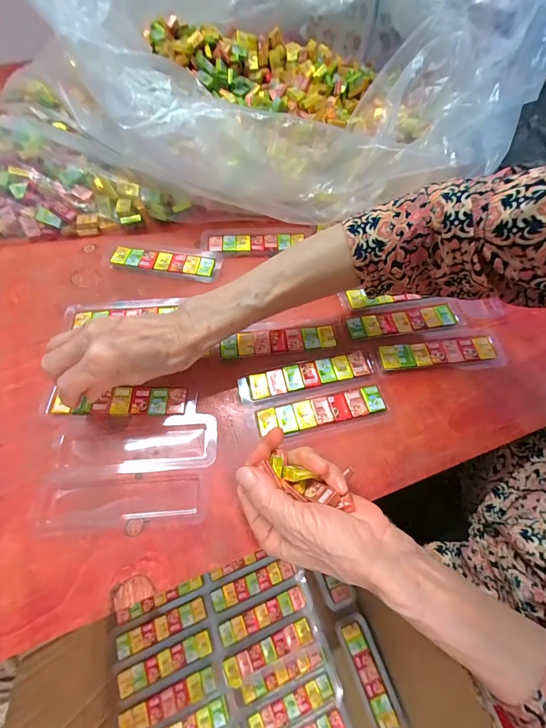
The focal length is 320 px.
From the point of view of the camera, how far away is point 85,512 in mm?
263

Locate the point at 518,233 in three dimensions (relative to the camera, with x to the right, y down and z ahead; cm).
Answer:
(15.7, -8.3, 20.6)

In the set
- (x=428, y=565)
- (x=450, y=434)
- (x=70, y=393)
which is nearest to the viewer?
(x=428, y=565)

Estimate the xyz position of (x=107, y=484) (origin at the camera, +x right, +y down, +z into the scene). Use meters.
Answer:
(-0.138, 0.101, 0.273)

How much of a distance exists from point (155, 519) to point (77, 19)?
485mm

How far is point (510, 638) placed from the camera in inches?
8.36

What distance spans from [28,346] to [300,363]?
0.916 feet

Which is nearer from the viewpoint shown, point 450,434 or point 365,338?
point 450,434

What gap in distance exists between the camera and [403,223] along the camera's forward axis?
0.241 metres

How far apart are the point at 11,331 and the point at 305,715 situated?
24.30 inches

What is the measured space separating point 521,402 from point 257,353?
0.263 m

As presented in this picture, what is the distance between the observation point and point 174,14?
1.544ft

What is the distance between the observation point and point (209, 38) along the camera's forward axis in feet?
1.561

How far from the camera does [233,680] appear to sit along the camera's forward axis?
1.393 ft

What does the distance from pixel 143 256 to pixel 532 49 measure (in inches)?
21.89

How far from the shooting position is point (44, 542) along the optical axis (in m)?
0.255

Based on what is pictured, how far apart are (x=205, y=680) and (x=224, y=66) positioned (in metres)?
0.867

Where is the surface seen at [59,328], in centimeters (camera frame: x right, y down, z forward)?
(-22.5, -3.8, 34.3)

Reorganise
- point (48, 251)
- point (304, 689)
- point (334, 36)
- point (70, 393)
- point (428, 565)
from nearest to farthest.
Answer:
point (428, 565), point (70, 393), point (48, 251), point (304, 689), point (334, 36)

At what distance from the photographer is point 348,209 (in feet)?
1.289

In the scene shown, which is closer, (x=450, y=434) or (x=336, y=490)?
(x=336, y=490)

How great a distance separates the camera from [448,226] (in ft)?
0.760
